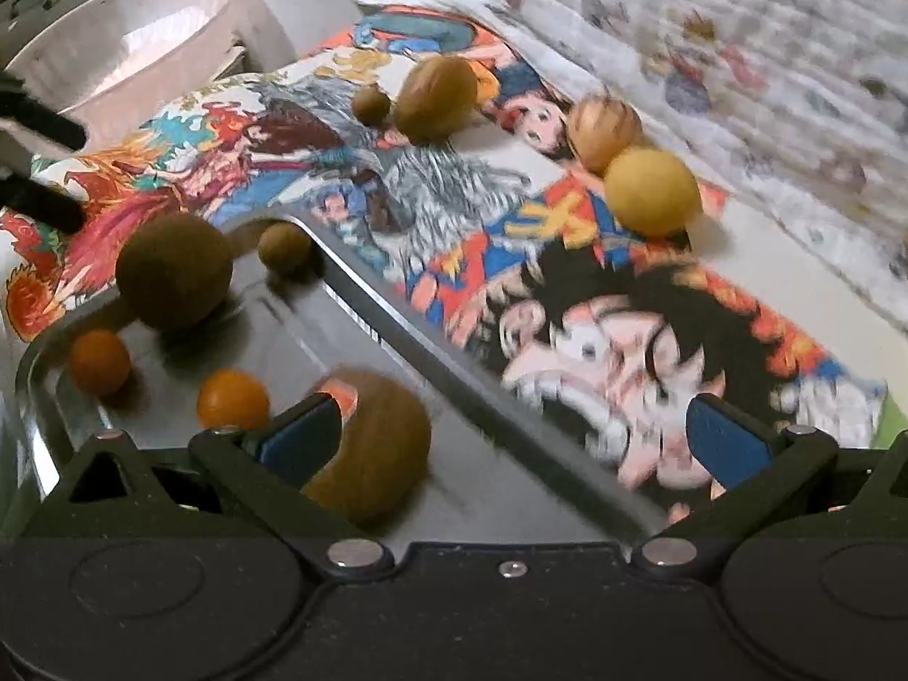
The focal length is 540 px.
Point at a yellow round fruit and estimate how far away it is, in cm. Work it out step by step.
Pixel: (648, 187)
Edge pixels: (619, 155), (682, 228)
Span in pixels = √((682 - 619)² + (228 - 155)²) = 96 px
True span ≈ 6.1 cm
Distance from the camera = focal length · true span / span in pixels = 540 · 6.1 / 96 = 34.3 cm
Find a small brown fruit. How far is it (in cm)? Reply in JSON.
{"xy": [441, 87], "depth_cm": 35.7}
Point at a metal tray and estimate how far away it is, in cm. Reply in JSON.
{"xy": [505, 478], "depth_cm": 22.6}
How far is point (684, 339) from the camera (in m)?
0.289
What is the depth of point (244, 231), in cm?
28.8
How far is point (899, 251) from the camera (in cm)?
32.0
